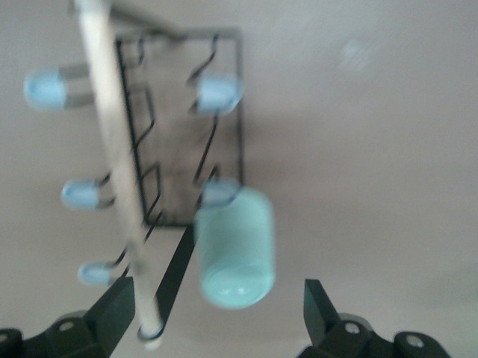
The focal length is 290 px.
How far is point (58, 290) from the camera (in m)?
0.441
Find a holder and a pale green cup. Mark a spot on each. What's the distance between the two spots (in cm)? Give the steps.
Holder: pixel (224, 104), depth ~ 18.3 cm
Pale green cup: pixel (233, 250), depth ~ 21.3 cm
Offset across the image ~ 10.0 cm
Depth offset = 21.3 - 18.3 = 3.0 cm
Straight-line distance = sqrt(offset across the image**2 + depth offset**2) = sqrt(10.0**2 + 3.0**2) = 10.4 cm
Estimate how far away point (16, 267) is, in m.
0.429
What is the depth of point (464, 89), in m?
0.302
